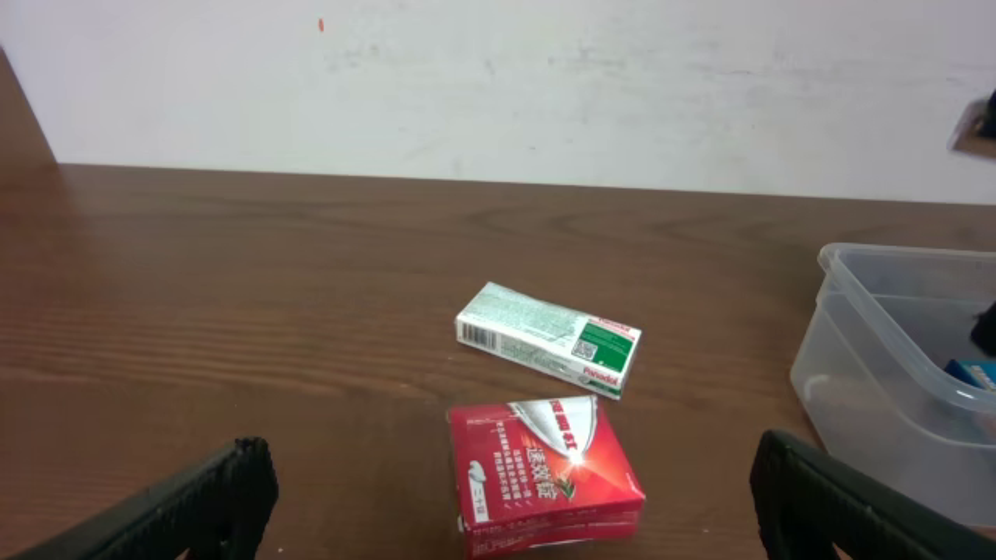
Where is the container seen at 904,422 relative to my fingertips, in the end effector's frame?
18.9 cm right, then 9.0 cm down, then 11.0 cm forward.
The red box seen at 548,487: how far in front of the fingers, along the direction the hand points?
9.6 cm.
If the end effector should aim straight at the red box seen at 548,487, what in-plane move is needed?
2.2 cm right, then 11.7 cm down.
